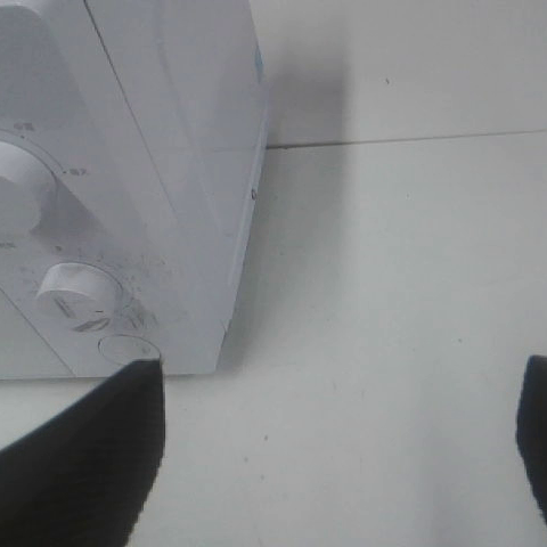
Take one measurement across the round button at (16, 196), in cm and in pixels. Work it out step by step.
Physical size ≈ 3.8 cm
Edges: (16, 146), (16, 235)
Size in pixels = 235 - 146 = 89 px
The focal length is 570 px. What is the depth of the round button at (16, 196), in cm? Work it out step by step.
Depth = focal length * physical size / size in pixels = 570 * 3.8 / 89 = 24.3 cm
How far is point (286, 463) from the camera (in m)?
0.333
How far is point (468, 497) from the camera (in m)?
0.313
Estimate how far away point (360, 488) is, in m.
0.320
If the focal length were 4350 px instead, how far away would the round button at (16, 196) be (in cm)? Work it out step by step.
Depth = focal length * physical size / size in pixels = 4350 * 3.8 / 89 = 185.7 cm
